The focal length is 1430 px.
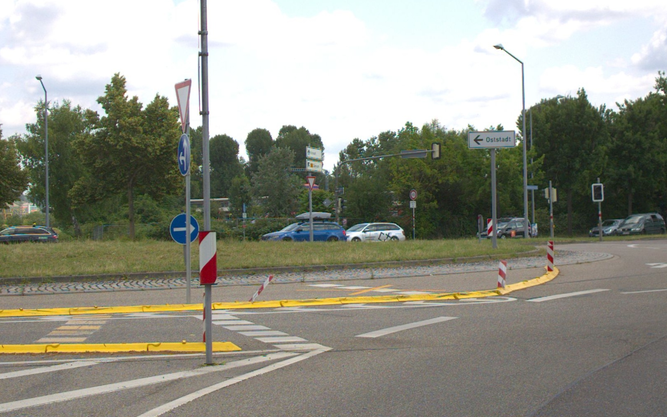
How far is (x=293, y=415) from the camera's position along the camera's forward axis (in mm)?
10405

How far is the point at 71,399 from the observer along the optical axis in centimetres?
1114

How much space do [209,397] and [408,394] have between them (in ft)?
5.40

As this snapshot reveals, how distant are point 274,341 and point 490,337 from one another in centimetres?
251

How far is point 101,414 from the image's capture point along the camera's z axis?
10463mm

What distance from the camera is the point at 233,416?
10294mm

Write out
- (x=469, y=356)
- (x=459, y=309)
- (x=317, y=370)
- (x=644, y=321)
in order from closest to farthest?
(x=317, y=370), (x=469, y=356), (x=644, y=321), (x=459, y=309)

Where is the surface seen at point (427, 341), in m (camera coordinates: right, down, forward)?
(1.03, 1.44, 15.69)

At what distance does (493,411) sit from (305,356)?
3871 mm

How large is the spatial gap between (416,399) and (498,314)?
26.7 feet

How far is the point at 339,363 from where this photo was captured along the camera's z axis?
13.6 m

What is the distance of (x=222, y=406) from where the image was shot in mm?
10873

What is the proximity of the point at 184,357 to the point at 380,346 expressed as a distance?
2359mm

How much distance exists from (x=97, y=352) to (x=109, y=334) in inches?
86.1

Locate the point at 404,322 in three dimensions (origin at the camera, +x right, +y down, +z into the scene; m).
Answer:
(0.89, 1.42, 17.92)

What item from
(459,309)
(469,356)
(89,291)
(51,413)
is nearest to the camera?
(51,413)

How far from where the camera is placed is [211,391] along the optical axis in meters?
11.7

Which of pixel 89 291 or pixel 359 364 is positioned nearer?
pixel 359 364

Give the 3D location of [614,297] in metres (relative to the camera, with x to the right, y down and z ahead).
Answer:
(4.35, 1.37, 22.20)

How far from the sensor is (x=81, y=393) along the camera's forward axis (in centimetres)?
1139

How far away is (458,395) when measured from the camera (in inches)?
452

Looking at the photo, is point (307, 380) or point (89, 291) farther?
point (89, 291)

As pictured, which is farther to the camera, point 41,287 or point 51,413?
point 41,287
